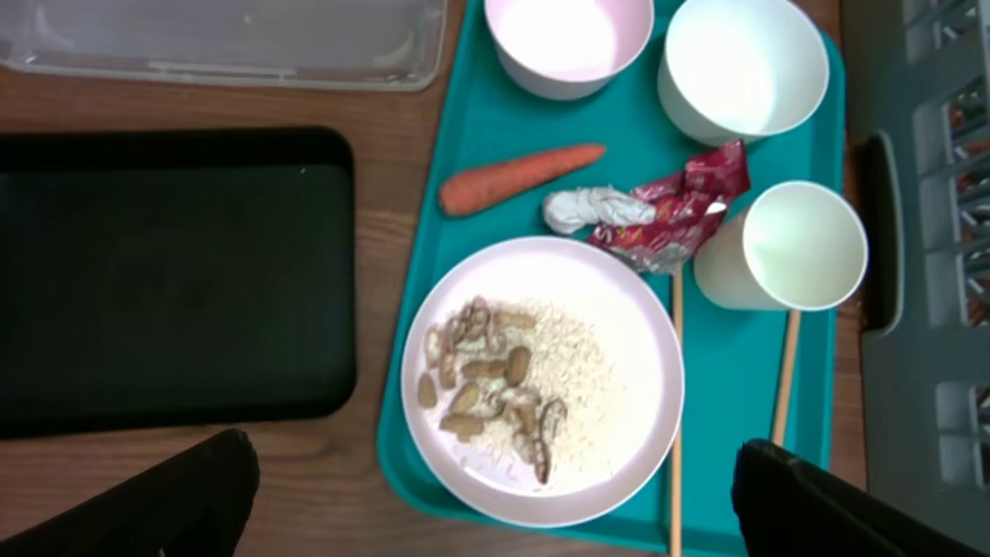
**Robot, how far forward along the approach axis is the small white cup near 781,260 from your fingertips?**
Approx. 0.242 m.

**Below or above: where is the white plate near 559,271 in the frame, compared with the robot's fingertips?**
In the frame, the white plate near 559,271 is above the robot's fingertips.

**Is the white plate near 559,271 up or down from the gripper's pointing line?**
In the gripper's own frame, the vertical direction toward the white plate near 559,271 is down.

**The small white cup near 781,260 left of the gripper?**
No

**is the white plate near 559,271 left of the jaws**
No

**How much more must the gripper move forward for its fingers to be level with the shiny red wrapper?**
0.276 m more.

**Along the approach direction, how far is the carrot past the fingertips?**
About 0.263 m, forward only.

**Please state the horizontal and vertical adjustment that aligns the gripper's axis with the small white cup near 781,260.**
Go 0.195 m to the right and 0.066 m down.

